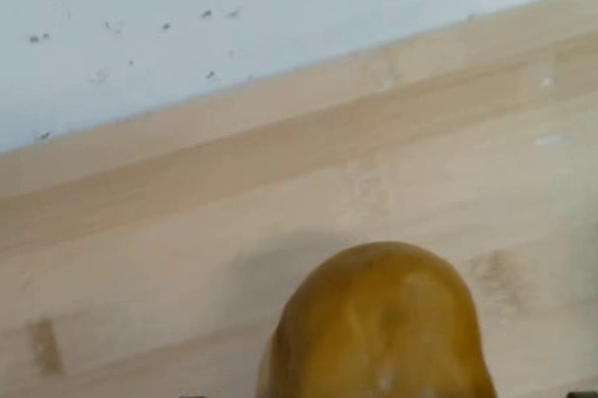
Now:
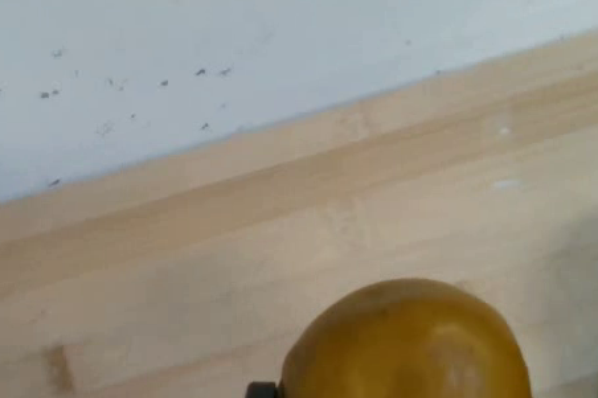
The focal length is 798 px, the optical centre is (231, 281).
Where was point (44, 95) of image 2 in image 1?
[33, 39]
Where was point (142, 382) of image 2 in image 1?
[137, 363]
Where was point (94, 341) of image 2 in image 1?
[85, 316]
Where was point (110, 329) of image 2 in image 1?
[103, 303]
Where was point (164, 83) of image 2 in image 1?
[166, 27]
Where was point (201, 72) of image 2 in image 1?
[207, 14]
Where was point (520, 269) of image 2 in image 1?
[564, 238]
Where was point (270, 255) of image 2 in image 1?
[282, 221]
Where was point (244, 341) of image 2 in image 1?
[251, 318]
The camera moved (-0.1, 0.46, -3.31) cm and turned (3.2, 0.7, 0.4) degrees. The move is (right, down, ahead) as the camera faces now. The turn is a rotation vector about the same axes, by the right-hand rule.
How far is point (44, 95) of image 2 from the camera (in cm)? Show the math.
Match in image 1: (33, 39)
Lens distortion: small
Without the rotation = (33, 39) rotated by (-3.2, -0.7, -0.4) degrees = (24, 88)
Shift in x = 24 - 44 = -20 px
Pixels from centre = 24 - 231 = -207 px
Depth = (focal length * move right - pixels from centre * move ahead) / shift = (798 * (-0.1) - (-207) * (-3.31)) / (-20) = (-79.8 - 685.17) / (-20) = -764.97 / (-20) = 38.2 cm
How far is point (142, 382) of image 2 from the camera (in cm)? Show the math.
Match in image 1: (137, 363)
Lens distortion: small
Without the rotation = (137, 363) rotated by (-3.2, -0.7, -0.4) degrees = (127, 409)
Shift in y = 409 - 382 = 27 px
Pixels from centre = 409 - 281 = 128 px
Depth = (focal length * move down - pixels from centre * move ahead) / shift = (798 * 0.46 - 128 * (-3.31)) / 27 = (367.08 - (-423.68)) / 27 = 790.76 / 27 = 29.3 cm
